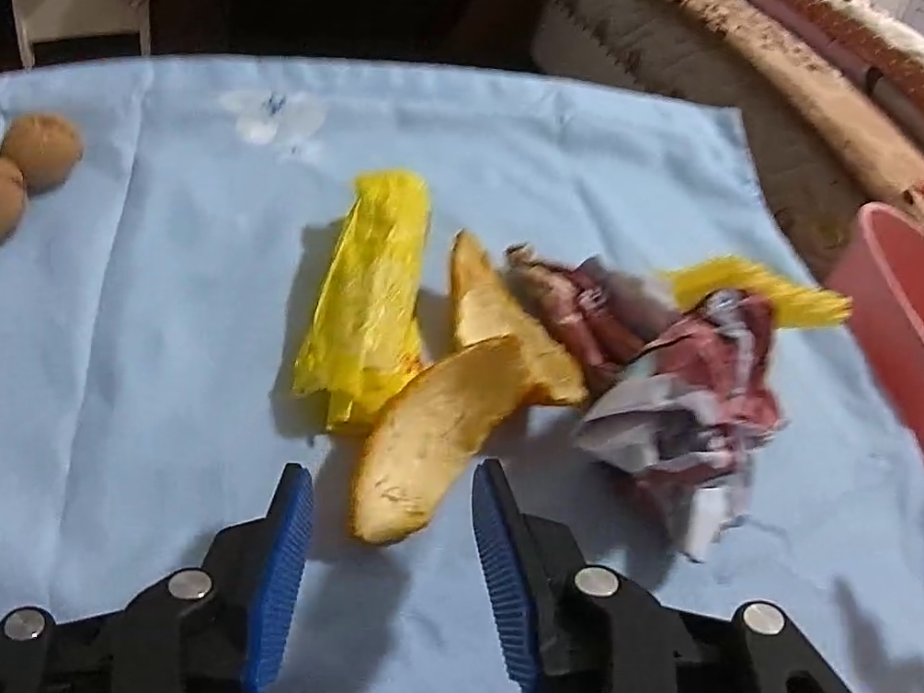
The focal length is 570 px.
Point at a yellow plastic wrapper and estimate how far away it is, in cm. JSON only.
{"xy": [361, 346], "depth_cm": 15.6}
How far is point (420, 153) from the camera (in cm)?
25.1
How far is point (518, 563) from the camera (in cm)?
8.4
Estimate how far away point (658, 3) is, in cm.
78.0
